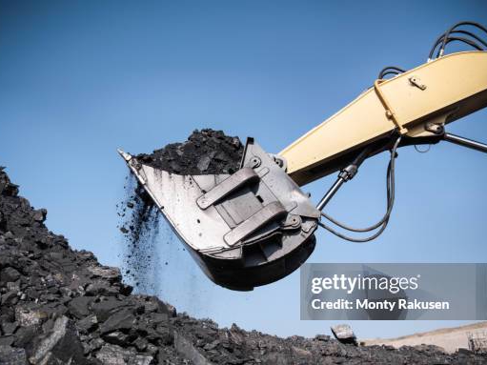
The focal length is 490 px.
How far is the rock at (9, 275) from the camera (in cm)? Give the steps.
Endpoints: (0, 275), (20, 275)
Actual span ≈ 25.2 cm
Span in the image = 20 - 0 = 20 px
Depth = focal length × actual span / span in the image = 490 × 25.2 / 20 = 617.4 cm
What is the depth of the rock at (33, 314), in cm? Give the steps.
Endpoints: (14, 315), (47, 314)
Actual span ≈ 35.6 cm
Span in the image = √((47 - 14)² + (315 - 314)²) = 33 px
Depth = focal length × actual span / span in the image = 490 × 35.6 / 33 = 528.6 cm
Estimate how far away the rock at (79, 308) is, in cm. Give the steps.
Endpoints: (67, 306), (90, 306)
Actual span ≈ 28.7 cm
Span in the image = 90 - 67 = 23 px
Depth = focal length × actual span / span in the image = 490 × 28.7 / 23 = 611.4 cm
